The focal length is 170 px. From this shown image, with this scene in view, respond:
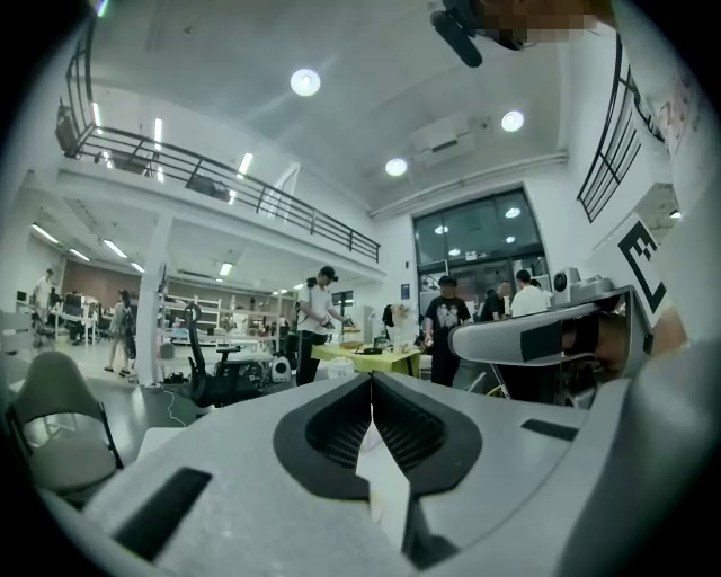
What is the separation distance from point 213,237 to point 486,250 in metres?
6.449

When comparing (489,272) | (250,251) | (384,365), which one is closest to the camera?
(384,365)

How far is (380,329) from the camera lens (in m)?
5.502

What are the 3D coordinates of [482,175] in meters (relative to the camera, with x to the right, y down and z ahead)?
(3.315, -3.212, 3.719)

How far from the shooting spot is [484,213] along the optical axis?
430.4cm

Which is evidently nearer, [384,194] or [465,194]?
[465,194]

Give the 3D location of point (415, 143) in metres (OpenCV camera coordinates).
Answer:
(1.299, -3.784, 3.553)

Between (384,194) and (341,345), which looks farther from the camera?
(384,194)

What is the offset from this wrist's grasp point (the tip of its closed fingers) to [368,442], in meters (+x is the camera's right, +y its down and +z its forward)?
(0.001, 0.322, 0.223)

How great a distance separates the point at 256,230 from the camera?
2.699 m

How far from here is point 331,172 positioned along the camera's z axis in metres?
4.506

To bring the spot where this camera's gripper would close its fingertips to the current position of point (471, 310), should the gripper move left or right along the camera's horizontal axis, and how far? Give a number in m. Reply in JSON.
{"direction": "right", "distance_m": 2.901}

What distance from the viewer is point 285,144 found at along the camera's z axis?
3338 millimetres

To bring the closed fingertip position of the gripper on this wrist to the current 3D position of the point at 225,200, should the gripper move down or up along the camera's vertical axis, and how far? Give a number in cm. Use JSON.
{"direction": "up", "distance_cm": 176.3}

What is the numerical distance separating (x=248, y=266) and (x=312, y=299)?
3.184 meters

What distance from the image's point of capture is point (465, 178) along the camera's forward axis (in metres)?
3.978

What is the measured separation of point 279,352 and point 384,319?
3201 mm

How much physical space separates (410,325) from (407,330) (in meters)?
0.198

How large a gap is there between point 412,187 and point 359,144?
2244 mm

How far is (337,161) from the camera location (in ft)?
14.780

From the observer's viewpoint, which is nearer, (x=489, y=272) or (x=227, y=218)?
(x=227, y=218)

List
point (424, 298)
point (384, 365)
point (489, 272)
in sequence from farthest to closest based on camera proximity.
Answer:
point (424, 298)
point (489, 272)
point (384, 365)

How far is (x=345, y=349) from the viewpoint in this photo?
6.188ft

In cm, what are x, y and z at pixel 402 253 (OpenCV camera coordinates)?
(125.6, -119.9, 555.8)

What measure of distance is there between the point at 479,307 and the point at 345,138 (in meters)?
5.878

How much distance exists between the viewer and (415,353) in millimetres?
1735

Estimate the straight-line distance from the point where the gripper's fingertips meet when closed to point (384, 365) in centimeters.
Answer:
141.3
